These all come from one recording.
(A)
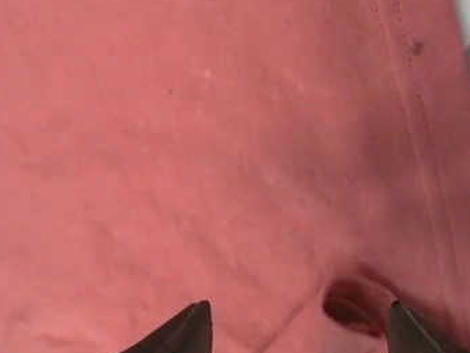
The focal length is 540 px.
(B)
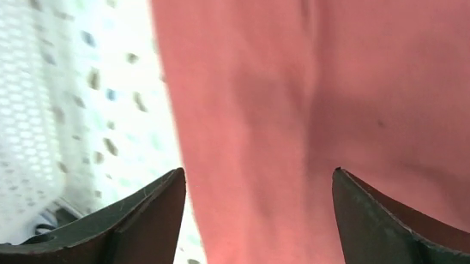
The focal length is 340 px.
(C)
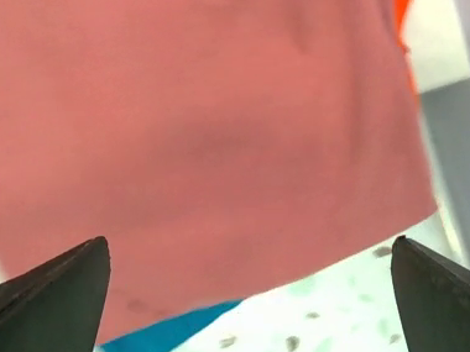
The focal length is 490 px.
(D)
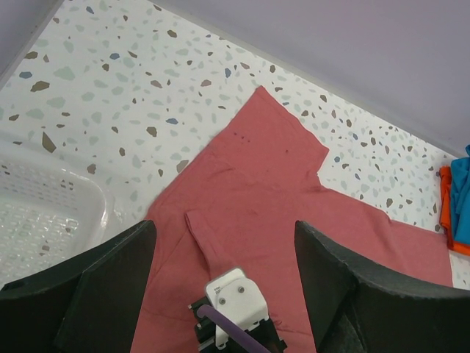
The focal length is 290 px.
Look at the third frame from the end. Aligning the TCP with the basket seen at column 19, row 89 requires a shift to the left.
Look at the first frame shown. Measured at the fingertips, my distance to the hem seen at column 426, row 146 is 66 millimeters.
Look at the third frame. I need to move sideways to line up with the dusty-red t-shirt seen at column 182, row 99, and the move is 36 millimeters left.
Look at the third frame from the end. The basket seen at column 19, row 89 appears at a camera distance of 346 millimeters.
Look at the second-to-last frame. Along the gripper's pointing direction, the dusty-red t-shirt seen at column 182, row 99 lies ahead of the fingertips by 121 millimeters.
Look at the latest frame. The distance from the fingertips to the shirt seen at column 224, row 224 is 319 millimeters.
